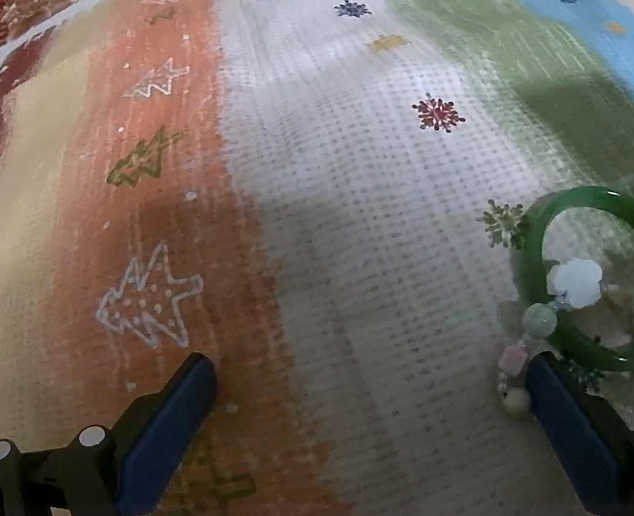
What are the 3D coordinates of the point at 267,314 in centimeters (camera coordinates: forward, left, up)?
(12.0, 1.6, -1.8)

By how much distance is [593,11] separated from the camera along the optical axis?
7.97 inches

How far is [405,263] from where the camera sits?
12.3 cm

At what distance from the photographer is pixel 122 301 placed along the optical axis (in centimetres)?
12.8

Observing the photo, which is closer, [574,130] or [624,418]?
[624,418]

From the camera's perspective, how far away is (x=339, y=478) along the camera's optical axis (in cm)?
9.4

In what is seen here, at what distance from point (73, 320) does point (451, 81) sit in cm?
19.7

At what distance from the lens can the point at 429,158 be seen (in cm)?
14.3

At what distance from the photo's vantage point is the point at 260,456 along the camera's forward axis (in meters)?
0.10

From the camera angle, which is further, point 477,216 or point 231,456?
point 477,216

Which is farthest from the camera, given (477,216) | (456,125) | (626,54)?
(626,54)

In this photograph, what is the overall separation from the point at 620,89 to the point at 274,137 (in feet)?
0.66

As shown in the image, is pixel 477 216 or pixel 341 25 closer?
pixel 477 216

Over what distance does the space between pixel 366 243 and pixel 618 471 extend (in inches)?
3.98

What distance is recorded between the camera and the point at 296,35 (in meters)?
0.20

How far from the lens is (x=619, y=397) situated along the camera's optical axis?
8.9cm

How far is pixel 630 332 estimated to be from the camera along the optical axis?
0.321ft

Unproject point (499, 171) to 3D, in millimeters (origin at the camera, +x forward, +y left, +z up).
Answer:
(137, -72, 34)

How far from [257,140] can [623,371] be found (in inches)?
6.47

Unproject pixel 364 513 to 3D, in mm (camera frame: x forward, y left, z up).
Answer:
(88, -11, -70)

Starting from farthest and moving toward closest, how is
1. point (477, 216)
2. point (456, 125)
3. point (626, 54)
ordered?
point (626, 54) → point (456, 125) → point (477, 216)

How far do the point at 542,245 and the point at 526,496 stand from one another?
0.278 ft

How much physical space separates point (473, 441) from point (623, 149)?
0.15 meters
